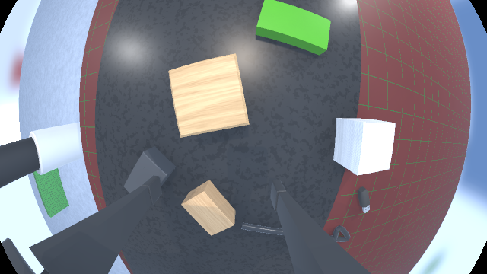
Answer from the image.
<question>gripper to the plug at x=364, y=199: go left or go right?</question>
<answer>right</answer>
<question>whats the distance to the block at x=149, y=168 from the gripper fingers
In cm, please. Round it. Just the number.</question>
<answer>6</answer>
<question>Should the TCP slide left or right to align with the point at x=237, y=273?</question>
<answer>right</answer>
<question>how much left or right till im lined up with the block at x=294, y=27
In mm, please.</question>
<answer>right: 63</answer>
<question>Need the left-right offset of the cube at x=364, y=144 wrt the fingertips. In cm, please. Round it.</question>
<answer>right: 11</answer>
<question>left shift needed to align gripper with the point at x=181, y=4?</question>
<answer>Yes.</answer>
